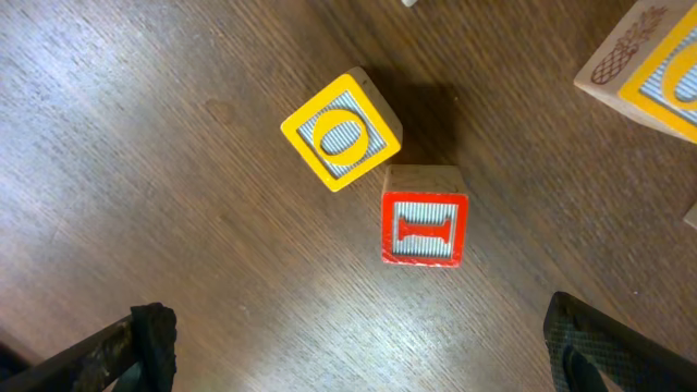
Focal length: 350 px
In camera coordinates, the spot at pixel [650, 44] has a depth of 9.6 cm.
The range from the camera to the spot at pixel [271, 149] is 15.7 cm.
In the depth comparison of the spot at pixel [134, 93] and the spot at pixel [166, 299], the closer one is the spot at pixel [134, 93].
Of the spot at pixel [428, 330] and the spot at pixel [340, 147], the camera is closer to the spot at pixel [340, 147].
